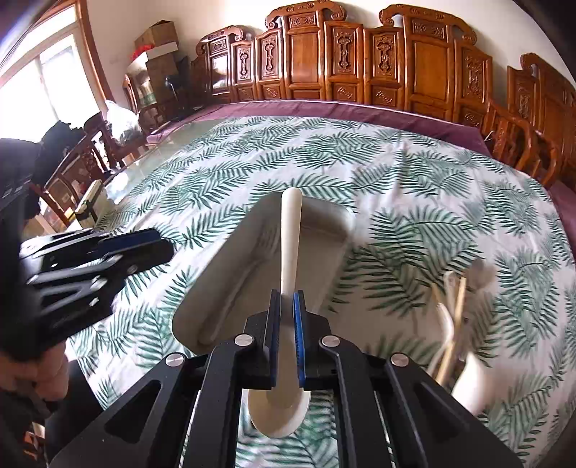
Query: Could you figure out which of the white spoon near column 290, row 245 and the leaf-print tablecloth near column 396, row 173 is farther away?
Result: leaf-print tablecloth
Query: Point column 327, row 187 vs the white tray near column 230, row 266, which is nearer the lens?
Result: white tray near column 230, row 266
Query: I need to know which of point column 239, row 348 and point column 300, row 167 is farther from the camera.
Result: point column 300, row 167
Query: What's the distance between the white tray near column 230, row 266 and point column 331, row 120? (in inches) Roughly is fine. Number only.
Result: 20
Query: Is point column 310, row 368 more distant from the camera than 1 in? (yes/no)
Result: Yes
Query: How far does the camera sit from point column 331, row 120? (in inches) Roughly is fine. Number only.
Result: 22
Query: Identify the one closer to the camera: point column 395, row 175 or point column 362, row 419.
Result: point column 362, row 419
